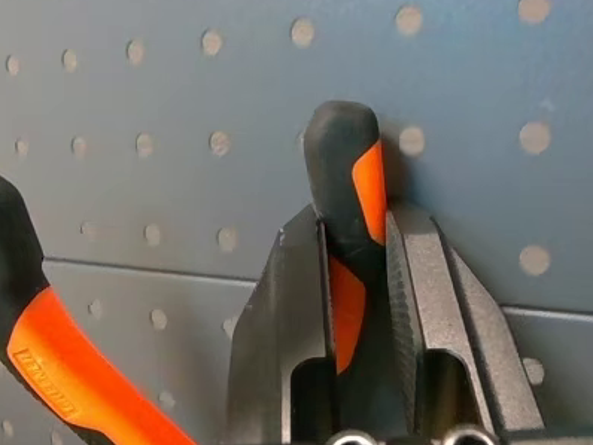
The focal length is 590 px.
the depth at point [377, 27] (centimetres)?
Close to 12.0 centimetres.
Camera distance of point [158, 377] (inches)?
That's 6.7 inches.
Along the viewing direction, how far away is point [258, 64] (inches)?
It's 5.3 inches away.
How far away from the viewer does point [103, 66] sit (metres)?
0.157 metres from the camera.
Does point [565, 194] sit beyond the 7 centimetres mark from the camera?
Yes
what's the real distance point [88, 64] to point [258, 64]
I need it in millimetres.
My estimate is 54 millimetres.
